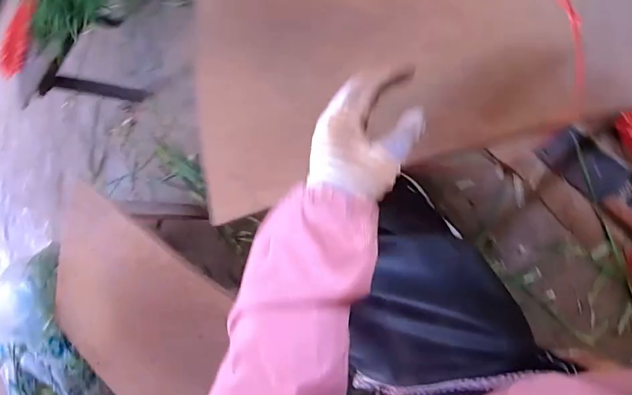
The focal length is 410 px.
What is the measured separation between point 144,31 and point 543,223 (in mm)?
1384

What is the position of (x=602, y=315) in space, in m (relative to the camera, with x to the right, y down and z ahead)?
(0.553, 0.234, 0.641)

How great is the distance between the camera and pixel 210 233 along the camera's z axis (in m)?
1.18

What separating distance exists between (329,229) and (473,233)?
54.8cm

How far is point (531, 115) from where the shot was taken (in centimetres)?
35.1

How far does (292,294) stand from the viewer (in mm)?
291

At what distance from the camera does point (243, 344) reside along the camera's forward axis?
29.2cm

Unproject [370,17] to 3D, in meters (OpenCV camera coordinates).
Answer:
(0.050, -0.205, 0.435)

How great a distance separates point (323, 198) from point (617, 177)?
651 millimetres

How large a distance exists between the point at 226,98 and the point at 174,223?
22.35 inches

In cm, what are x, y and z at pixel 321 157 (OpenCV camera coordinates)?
(0.4, -3.1, 31.9)

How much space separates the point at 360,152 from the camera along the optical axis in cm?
30.5

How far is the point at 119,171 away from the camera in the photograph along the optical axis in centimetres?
129.5

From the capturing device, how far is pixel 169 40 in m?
1.23

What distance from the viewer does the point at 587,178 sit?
2.157 ft

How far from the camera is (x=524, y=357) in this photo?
0.36 metres
